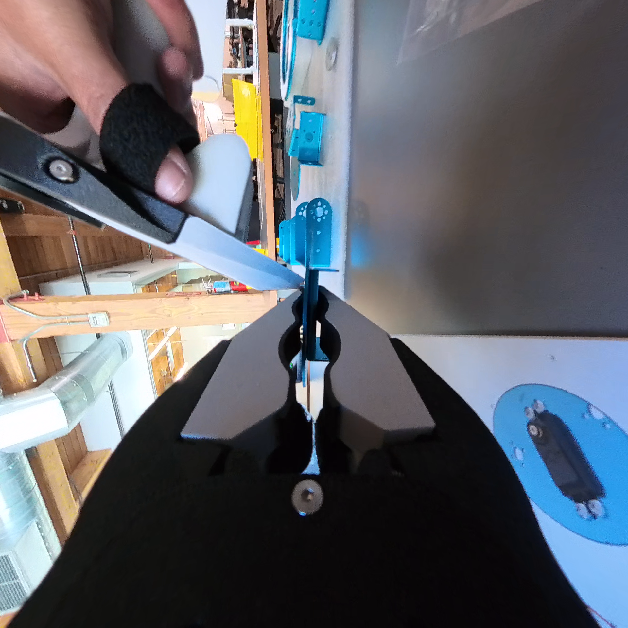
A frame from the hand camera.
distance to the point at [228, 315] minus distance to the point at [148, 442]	243.5 cm
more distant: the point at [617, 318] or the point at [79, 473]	the point at [79, 473]
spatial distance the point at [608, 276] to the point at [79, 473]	541.7 cm
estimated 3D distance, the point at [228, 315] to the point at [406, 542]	258.8 cm
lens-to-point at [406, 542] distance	4.4 cm
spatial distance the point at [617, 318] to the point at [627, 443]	2.9 cm
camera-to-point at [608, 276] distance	6.4 cm
